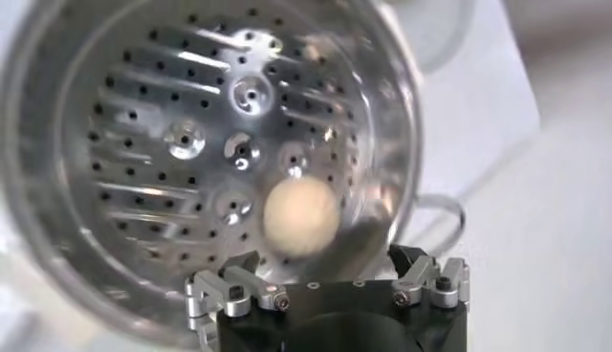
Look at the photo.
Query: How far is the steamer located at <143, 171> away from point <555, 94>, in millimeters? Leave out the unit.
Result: 832
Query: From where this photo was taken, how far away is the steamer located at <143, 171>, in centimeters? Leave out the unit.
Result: 26.8
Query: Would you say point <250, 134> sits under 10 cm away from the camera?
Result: Nope
